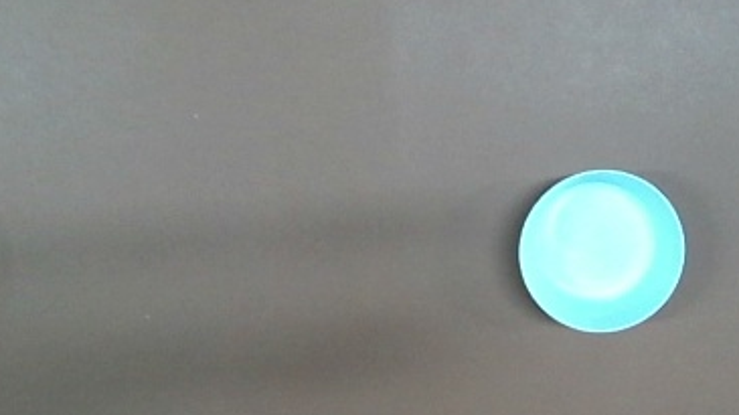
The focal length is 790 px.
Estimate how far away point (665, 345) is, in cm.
62.6
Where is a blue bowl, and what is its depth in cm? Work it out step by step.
Position in the image: (602, 254)
Edges: (517, 252), (687, 252)
Apparent size = 687 − 517 = 170 px
Real size ≈ 12.6 cm
Distance from the camera = focal length × real size ÷ apparent size = 790 × 12.6 ÷ 170 = 58.6 cm
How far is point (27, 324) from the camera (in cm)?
63.3
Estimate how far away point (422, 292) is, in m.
0.623
